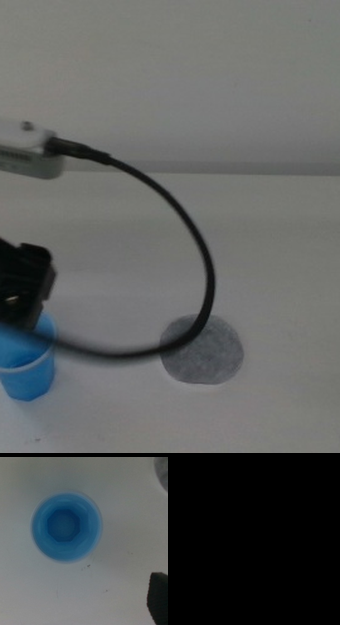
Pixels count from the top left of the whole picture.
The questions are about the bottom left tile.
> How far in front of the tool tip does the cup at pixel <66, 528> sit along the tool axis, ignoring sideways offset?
roughly 163 mm
